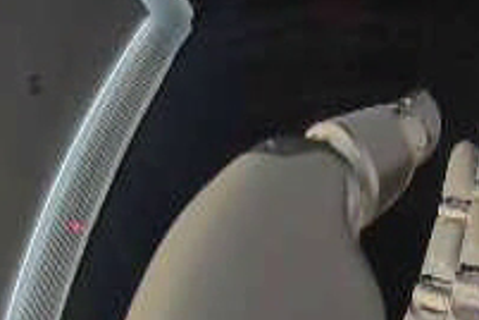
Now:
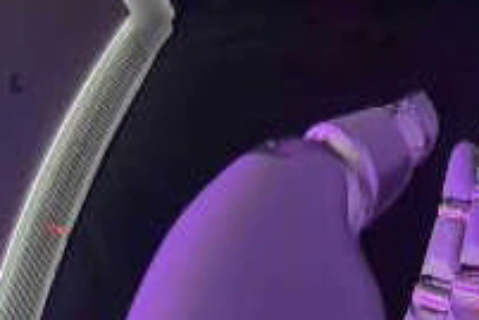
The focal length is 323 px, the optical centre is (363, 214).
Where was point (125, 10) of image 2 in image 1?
[144, 10]
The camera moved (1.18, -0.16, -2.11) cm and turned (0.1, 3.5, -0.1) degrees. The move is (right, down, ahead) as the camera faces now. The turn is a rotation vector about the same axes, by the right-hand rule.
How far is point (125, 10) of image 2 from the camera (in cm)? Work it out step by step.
Same point in image 1: (144, 10)
Lens distortion: too large to triangulate
Depth ≈ 143.6 cm
